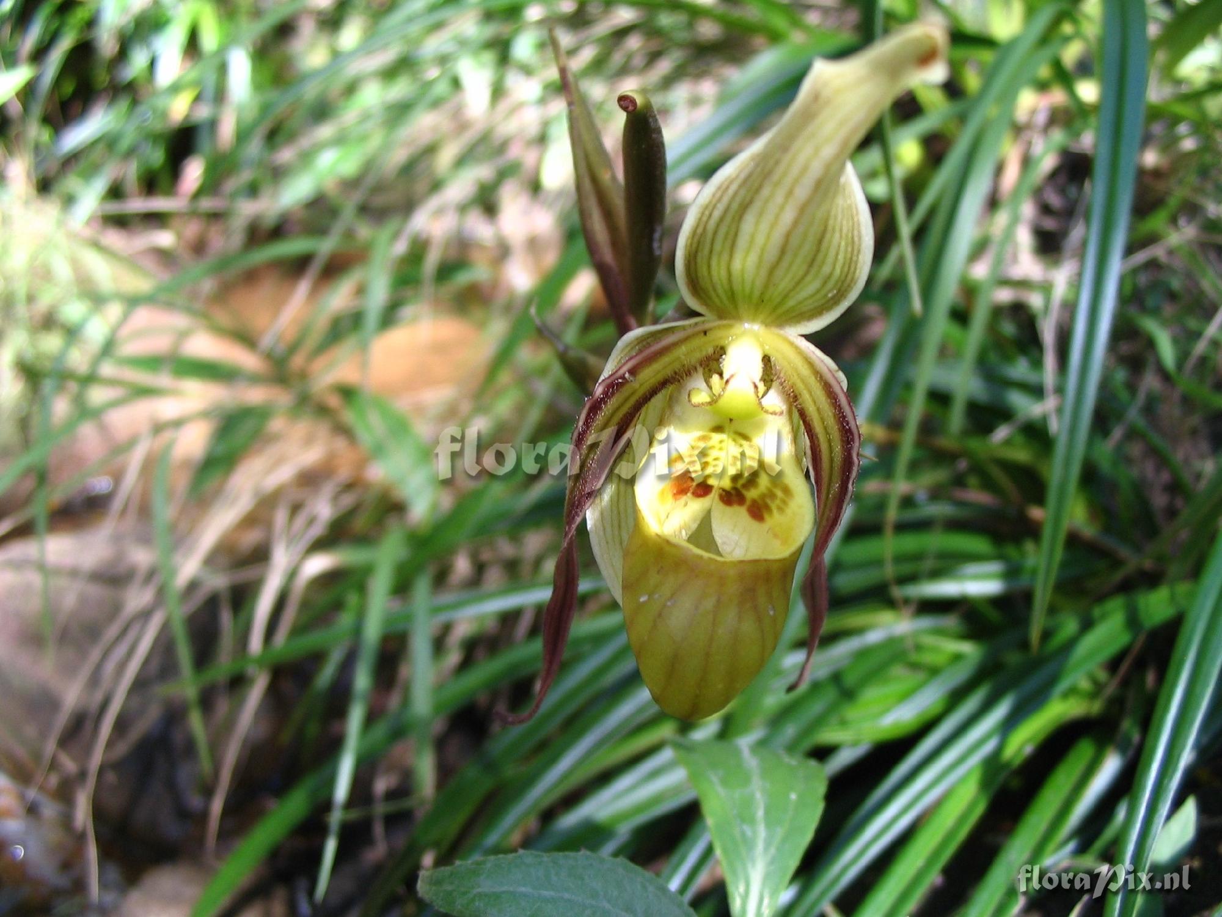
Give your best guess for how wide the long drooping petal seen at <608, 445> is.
roughly 0.8 cm

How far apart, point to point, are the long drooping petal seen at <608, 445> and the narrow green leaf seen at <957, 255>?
roughly 8.9 cm

